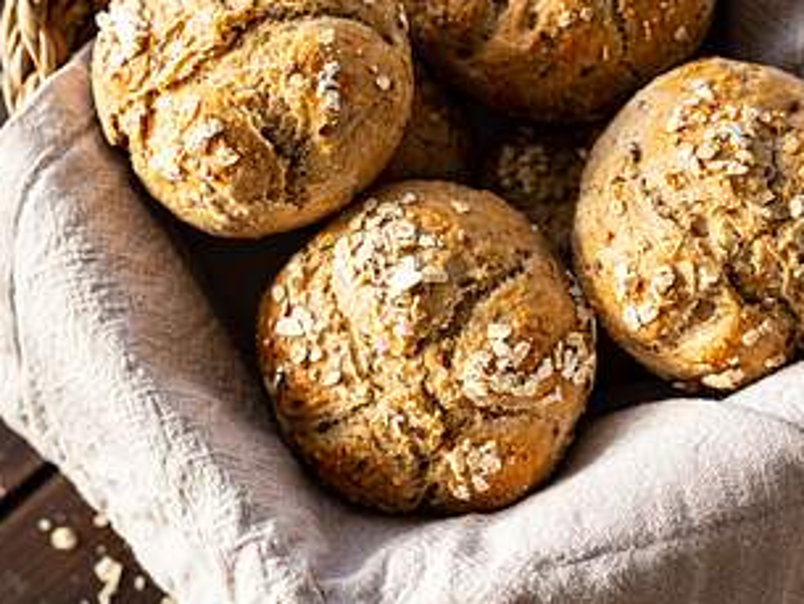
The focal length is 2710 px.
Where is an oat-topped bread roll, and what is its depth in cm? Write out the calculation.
Location: (428, 352)
Edges: (315, 238), (549, 470)
Apparent size = √((549 - 315)² + (470 - 238)²) = 330 px
True size ≈ 8.5 cm
Depth = focal length · true size / apparent size = 2710 · 8.5 / 330 = 69.8 cm
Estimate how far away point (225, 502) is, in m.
0.692
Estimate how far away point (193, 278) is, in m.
0.743
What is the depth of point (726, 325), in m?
0.697
